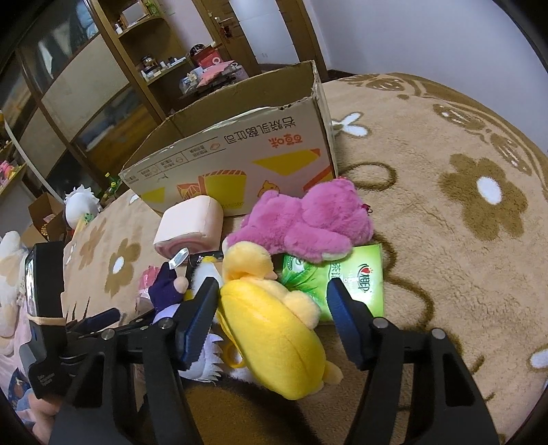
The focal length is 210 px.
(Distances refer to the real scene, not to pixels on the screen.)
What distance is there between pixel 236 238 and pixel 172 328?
0.10 m

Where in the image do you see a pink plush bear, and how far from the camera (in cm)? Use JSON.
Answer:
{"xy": [308, 219], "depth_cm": 14.5}

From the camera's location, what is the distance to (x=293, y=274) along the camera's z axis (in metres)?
0.15

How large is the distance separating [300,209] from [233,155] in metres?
0.07

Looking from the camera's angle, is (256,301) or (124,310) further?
(124,310)

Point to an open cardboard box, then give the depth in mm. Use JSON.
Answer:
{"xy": [239, 147], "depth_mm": 157}

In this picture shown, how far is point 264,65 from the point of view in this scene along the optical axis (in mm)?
2156

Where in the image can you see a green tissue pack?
(346, 277)

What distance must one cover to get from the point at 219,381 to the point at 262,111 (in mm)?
214

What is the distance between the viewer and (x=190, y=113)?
0.894 feet

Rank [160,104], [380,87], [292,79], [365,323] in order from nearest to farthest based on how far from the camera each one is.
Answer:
[365,323]
[292,79]
[380,87]
[160,104]

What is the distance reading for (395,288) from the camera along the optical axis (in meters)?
0.14

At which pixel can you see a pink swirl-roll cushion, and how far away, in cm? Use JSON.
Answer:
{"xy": [192, 223], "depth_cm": 19.2}

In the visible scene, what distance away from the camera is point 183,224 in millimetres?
195

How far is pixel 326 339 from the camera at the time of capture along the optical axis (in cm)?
13.8

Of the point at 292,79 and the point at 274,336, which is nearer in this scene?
the point at 274,336

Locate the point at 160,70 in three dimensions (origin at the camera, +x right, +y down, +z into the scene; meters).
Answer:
(-0.709, -0.976, 0.900)

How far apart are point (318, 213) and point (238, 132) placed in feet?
0.27

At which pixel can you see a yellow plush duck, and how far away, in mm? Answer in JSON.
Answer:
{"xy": [274, 318], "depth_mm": 82}

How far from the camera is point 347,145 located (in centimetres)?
24.5

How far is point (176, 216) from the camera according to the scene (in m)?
0.21

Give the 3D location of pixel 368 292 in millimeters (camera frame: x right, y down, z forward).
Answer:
(60, 41, 119)
